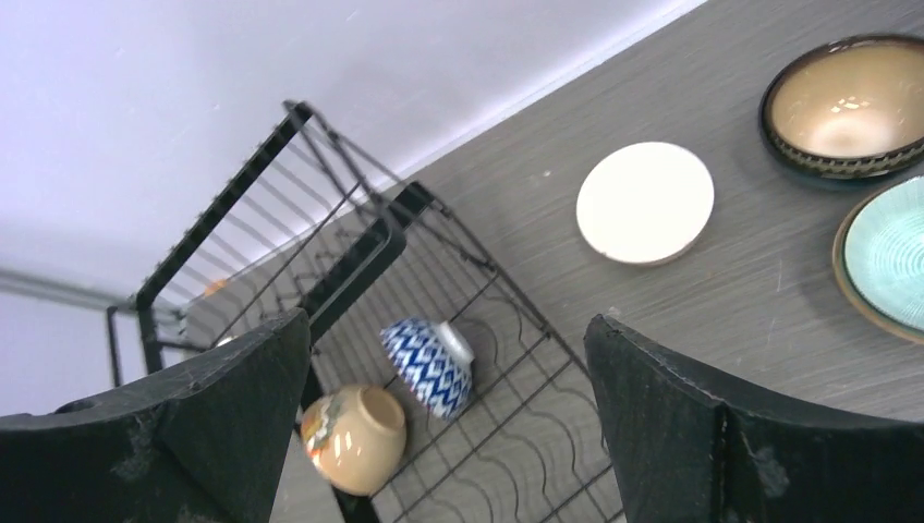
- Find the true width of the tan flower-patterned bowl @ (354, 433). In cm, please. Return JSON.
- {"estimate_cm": 10.1}
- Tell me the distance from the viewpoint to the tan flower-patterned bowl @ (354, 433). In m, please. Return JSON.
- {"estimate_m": 0.456}
